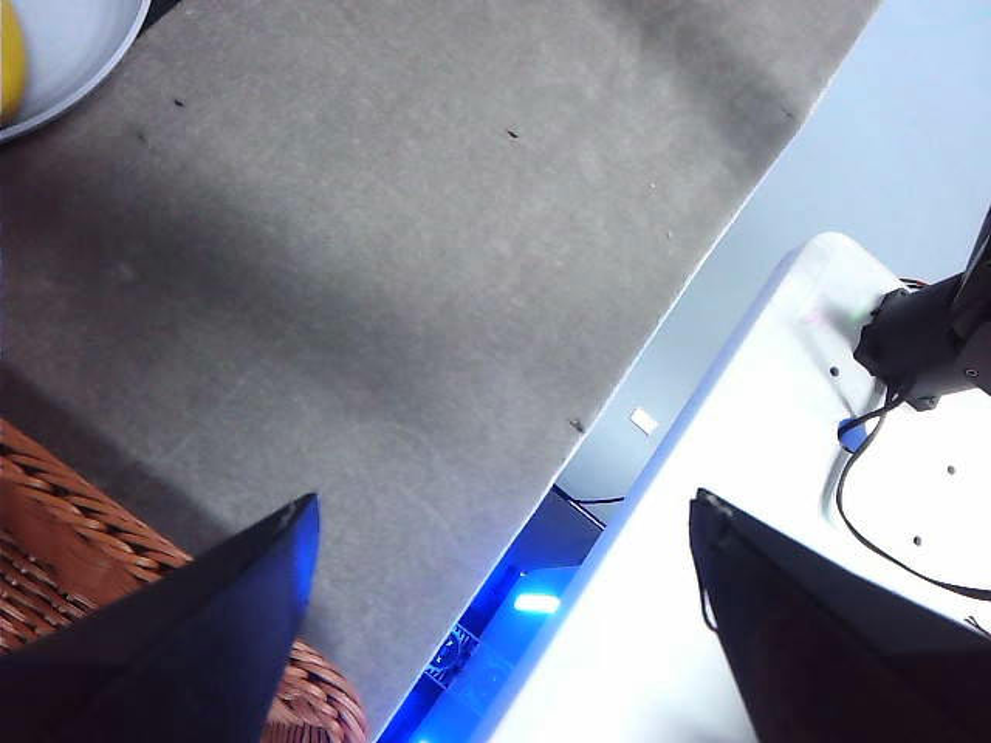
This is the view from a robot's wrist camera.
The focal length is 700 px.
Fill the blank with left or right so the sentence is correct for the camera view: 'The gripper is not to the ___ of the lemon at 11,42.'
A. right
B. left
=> B.
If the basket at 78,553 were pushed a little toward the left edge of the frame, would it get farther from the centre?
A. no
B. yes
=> B.
